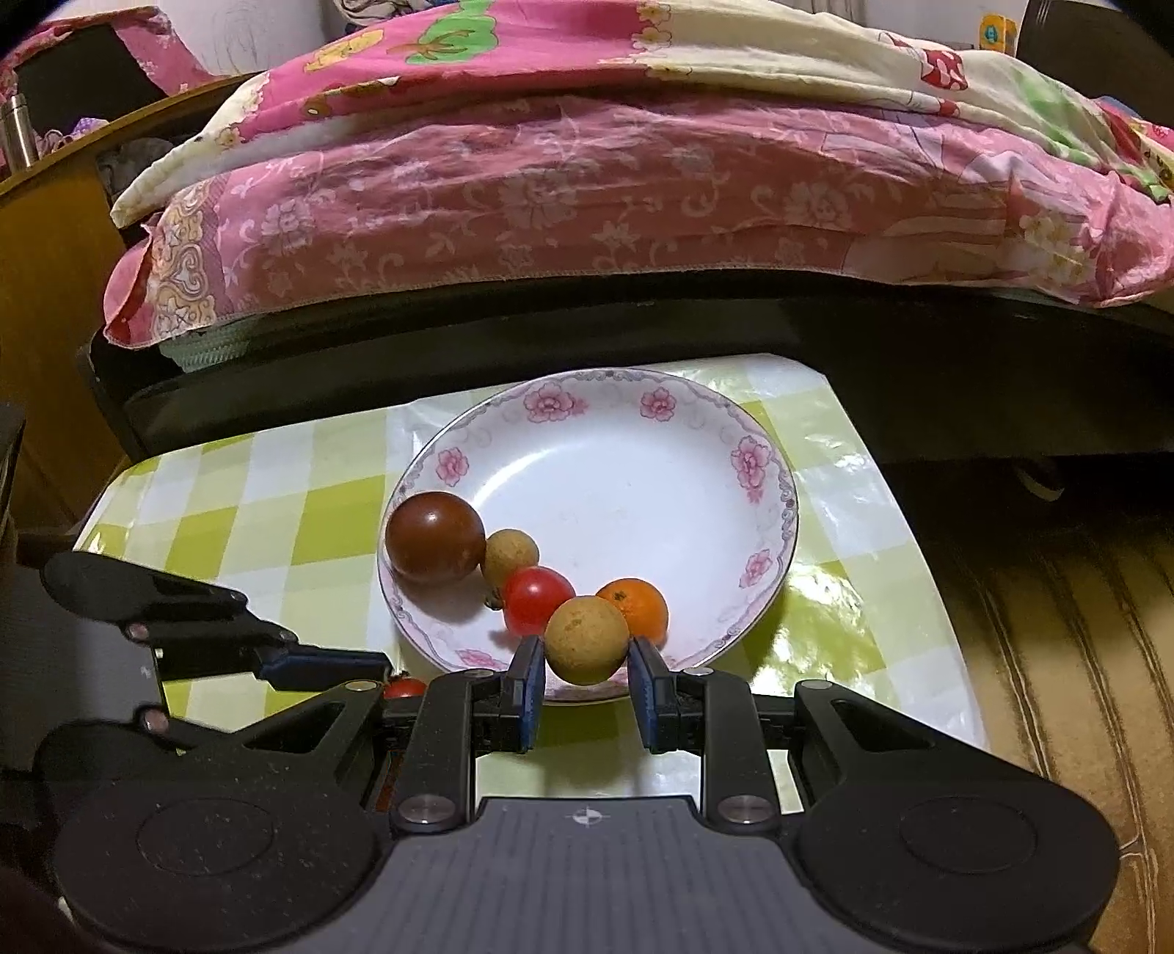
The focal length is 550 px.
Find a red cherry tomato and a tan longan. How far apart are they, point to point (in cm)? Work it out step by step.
Red cherry tomato: at (536, 596), depth: about 20.4 cm
Tan longan: at (510, 555), depth: about 22.5 cm
Difference in the image plane: about 1.9 cm
Depth difference = 22.5 - 20.4 = 2.1 cm
Total distance = sqrt(difference in the image plane^2 + depth difference^2) = sqrt(1.9^2 + 2.1^2) = 2.8 cm
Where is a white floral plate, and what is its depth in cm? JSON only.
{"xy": [625, 468], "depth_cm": 27.3}
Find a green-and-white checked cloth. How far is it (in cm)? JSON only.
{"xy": [292, 514], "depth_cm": 29.4}
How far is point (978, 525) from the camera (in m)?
0.552
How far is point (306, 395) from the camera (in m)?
0.339
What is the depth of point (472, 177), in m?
0.260
